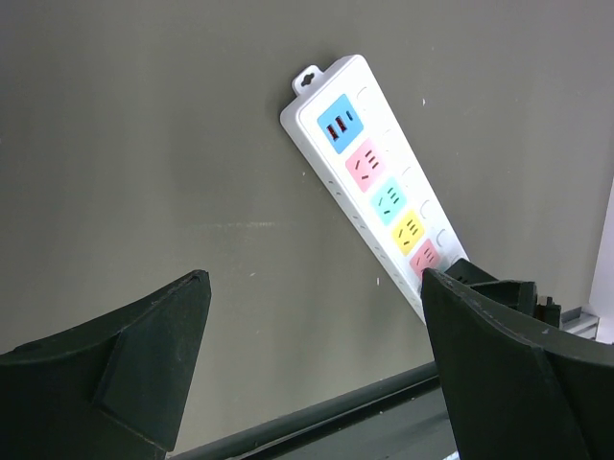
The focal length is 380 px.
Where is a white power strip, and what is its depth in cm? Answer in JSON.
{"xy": [340, 120], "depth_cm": 28.8}
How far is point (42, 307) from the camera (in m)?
0.231
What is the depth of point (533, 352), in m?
0.071
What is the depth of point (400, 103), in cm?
35.9
